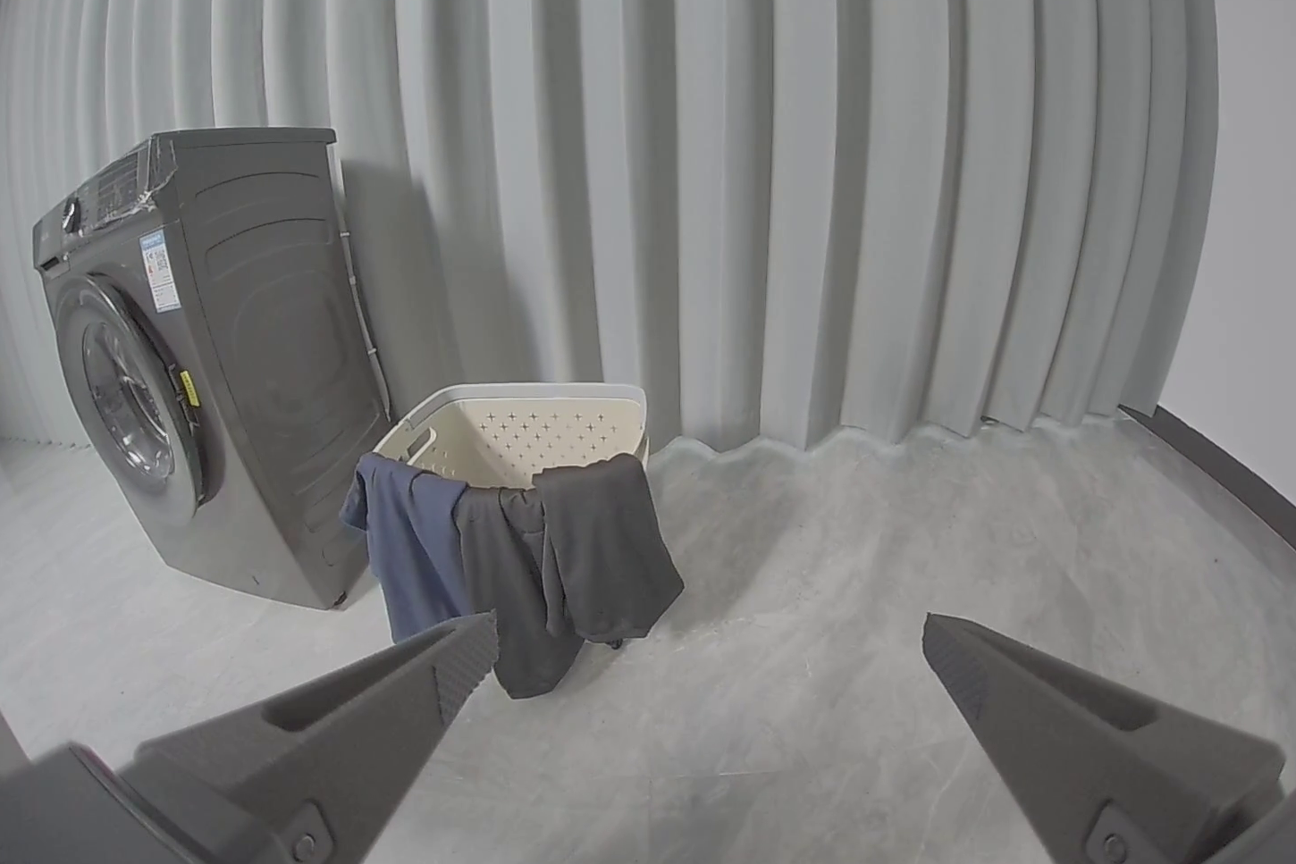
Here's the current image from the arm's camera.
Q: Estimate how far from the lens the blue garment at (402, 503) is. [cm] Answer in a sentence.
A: The blue garment at (402, 503) sits 54cm from the camera.
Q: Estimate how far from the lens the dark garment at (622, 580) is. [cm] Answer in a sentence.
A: The dark garment at (622, 580) sits 55cm from the camera.
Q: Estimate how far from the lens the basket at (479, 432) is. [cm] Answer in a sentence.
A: The basket at (479, 432) sits 79cm from the camera.
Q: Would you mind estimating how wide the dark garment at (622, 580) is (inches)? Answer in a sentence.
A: The dark garment at (622, 580) has a width of 5in.
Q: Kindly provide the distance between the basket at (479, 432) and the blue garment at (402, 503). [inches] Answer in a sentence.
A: Measured in 3D, the distance from the basket at (479, 432) to the blue garment at (402, 503) is 10in.
